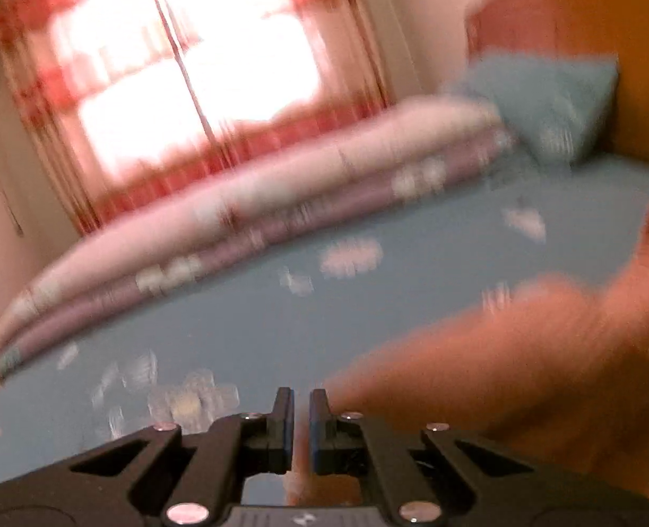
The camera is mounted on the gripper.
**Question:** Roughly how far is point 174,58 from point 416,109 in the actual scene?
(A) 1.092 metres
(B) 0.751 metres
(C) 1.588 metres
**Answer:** (C)

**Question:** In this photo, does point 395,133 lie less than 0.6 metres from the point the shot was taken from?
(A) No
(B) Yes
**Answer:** (A)

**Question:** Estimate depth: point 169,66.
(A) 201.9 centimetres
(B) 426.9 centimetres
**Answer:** (A)

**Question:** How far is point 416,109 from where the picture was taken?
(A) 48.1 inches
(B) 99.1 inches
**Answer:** (A)

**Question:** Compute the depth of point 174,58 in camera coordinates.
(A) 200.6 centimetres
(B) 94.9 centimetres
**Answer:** (A)

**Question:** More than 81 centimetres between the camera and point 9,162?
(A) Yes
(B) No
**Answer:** (A)

